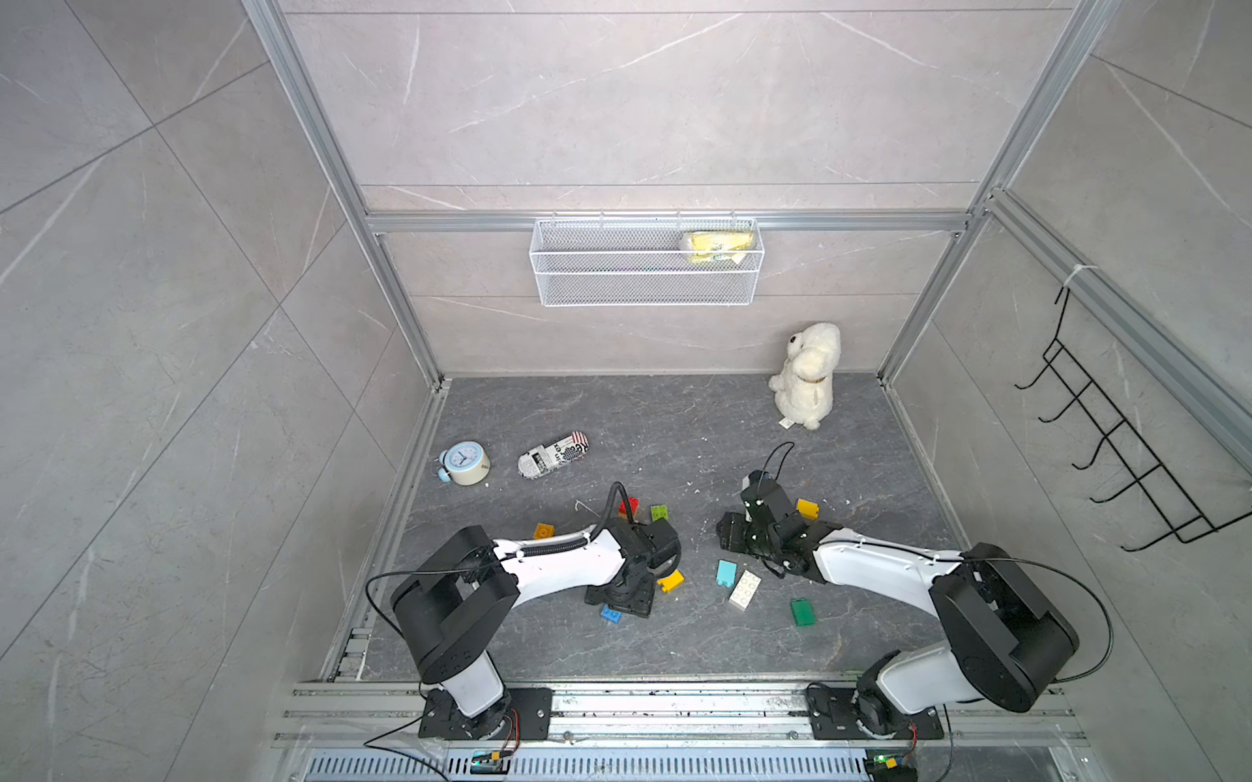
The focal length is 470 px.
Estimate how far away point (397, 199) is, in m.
0.916
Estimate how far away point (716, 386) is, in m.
1.213
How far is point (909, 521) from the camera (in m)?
0.970
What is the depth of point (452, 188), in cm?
89.7
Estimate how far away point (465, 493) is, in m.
1.012
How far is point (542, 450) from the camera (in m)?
1.034
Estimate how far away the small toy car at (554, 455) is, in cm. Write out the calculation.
Endpoints: (518, 470), (589, 440)
Actual size ≈ 16.5 cm
Size in pixels = √((589 − 518)² + (470 − 440)²) = 77 px
Distance = focal length × actual size / size in pixels = 470 × 16.5 / 77 = 100.7 cm
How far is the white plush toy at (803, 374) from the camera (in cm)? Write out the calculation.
Endpoints: (796, 423), (810, 324)
Actual size ≈ 22.6 cm
Size in pixels = √((810 − 796)² + (423 − 324)²) = 100 px
Distance = focal length × actual size / size in pixels = 470 × 22.6 / 100 = 106.2 cm
